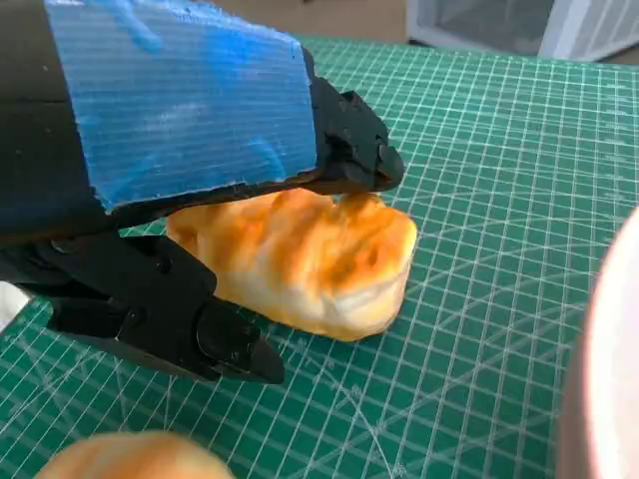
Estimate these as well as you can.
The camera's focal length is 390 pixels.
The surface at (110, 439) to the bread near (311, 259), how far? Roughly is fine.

It's about 9cm.

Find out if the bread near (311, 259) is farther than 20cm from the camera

No.

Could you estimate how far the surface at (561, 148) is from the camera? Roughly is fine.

Estimated at 22cm.

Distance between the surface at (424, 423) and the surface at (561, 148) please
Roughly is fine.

Just about 18cm.

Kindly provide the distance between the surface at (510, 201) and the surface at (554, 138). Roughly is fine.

About 6cm.

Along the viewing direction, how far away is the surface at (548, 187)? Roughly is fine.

21cm from the camera.

